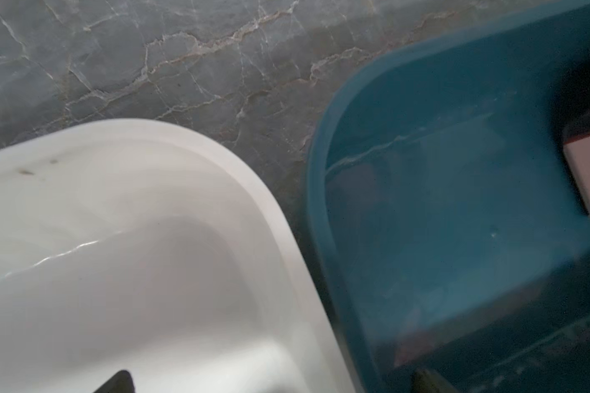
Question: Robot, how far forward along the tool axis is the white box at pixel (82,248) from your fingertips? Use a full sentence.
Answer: Moving straight along its axis, the tool tip reaches the level of the white box at pixel (82,248) after 5.4 cm.

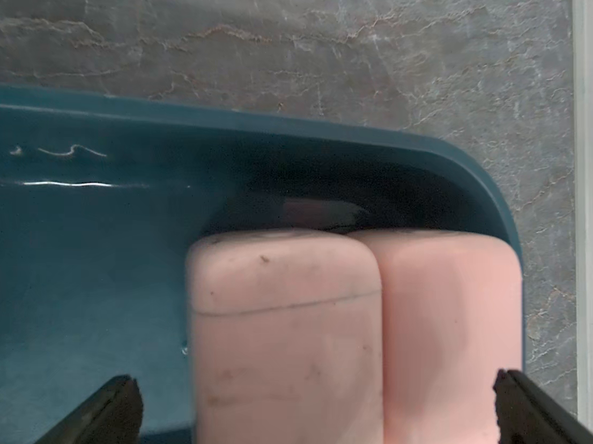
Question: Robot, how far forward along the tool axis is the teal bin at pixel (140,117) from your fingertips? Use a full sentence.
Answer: Moving straight along its axis, the tool tip reaches the level of the teal bin at pixel (140,117) after 3.1 cm.

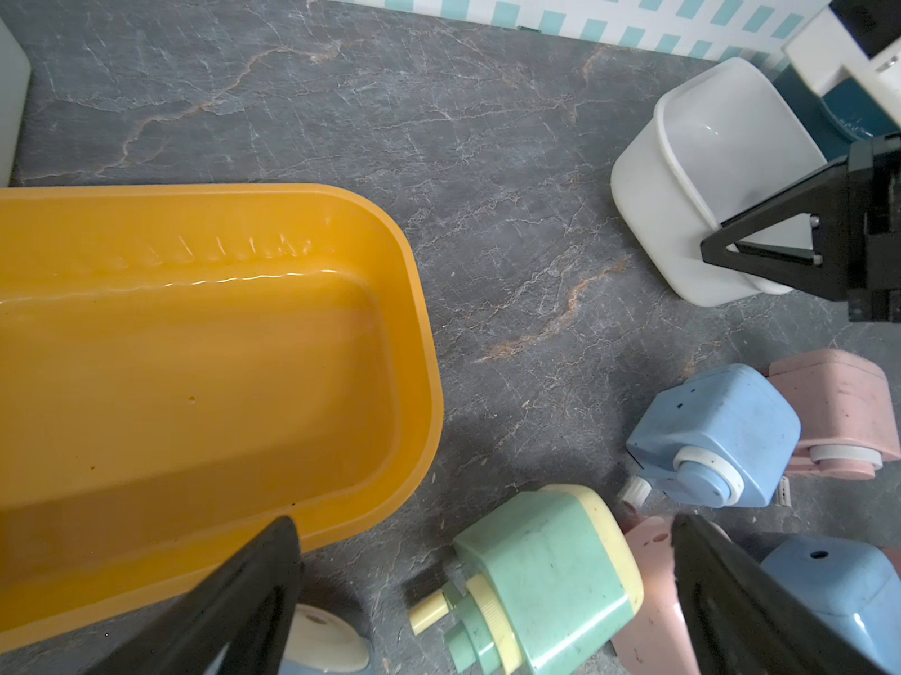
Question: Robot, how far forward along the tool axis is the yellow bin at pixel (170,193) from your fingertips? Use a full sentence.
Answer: Moving straight along its axis, the tool tip reaches the level of the yellow bin at pixel (170,193) after 12.7 cm.

